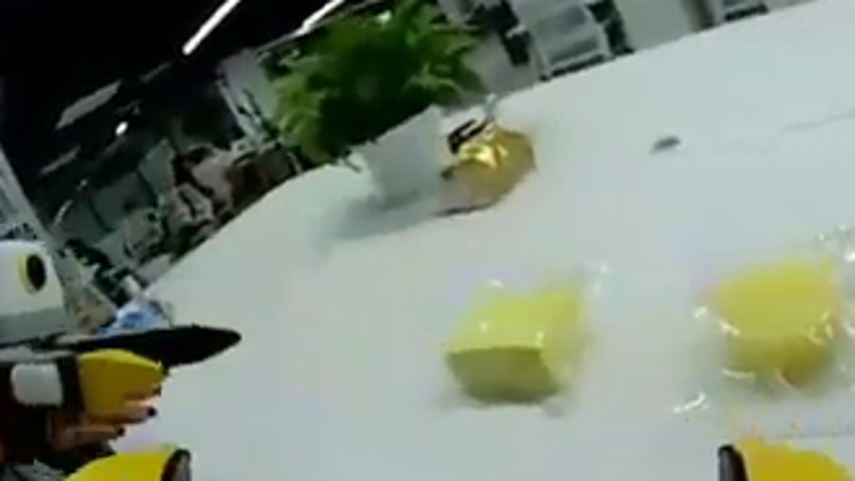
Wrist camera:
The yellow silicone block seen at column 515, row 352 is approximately 10 centimeters in width.
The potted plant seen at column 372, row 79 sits 85 centimeters from the camera.
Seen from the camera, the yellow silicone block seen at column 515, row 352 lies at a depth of 36 centimeters.
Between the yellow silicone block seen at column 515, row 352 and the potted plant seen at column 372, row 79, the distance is 60 centimeters.
